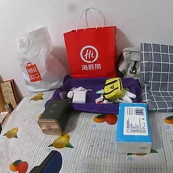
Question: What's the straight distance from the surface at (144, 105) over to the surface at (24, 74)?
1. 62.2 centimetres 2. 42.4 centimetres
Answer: 1.

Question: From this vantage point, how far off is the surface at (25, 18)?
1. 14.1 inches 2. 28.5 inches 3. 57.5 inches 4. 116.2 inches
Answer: 2.

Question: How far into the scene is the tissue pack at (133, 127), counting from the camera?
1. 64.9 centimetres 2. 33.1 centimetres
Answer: 2.

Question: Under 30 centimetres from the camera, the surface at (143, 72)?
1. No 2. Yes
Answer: 1.

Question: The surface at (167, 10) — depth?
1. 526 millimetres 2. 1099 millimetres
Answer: 1.

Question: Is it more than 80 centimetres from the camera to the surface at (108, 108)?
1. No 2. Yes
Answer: 1.

